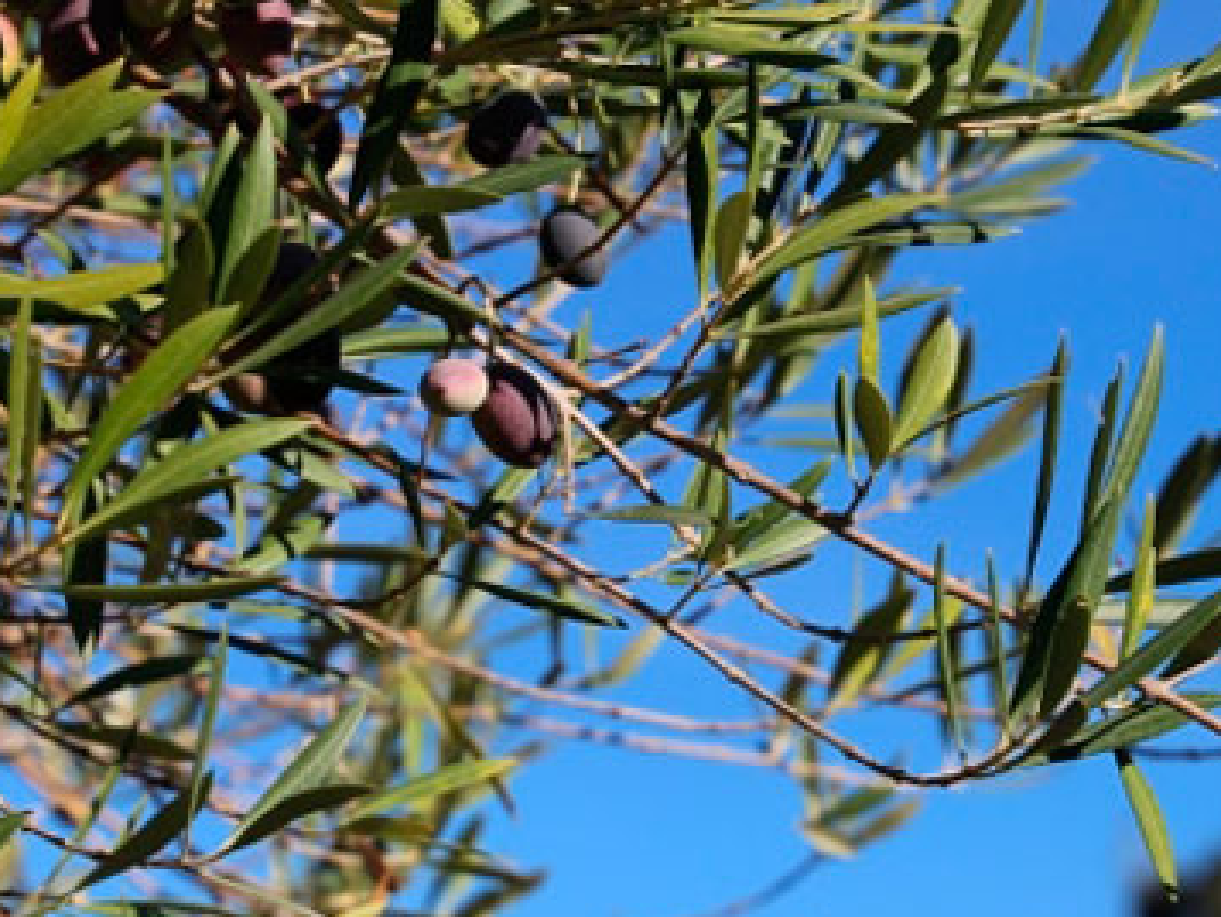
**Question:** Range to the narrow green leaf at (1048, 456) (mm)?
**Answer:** 690

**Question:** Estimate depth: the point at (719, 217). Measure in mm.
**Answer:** 708

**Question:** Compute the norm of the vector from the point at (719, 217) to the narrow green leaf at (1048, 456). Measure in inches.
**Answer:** 3.3

